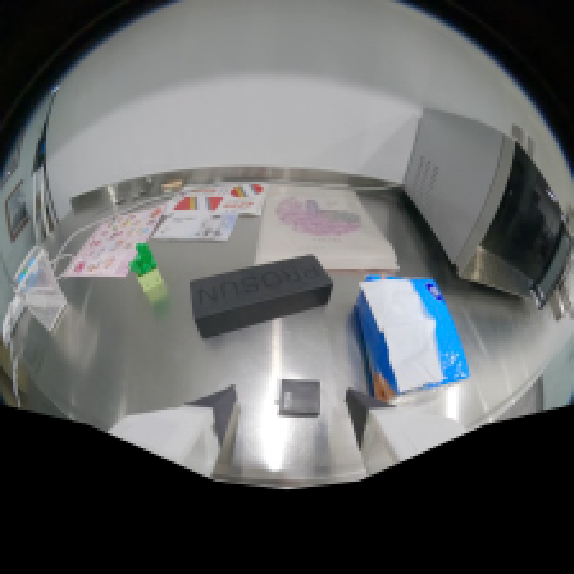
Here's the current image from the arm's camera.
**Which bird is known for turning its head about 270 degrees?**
The owl

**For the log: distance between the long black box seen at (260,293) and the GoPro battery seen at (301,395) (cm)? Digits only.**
11.1

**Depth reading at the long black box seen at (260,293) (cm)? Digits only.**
23.2

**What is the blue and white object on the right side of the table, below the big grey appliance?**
A pack of tissues

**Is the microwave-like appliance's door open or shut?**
The door looks shut.

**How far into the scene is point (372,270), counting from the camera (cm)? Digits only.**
32.5

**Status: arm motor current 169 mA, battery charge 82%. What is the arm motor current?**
169 mA

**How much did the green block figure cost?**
Can't tell from the photo.

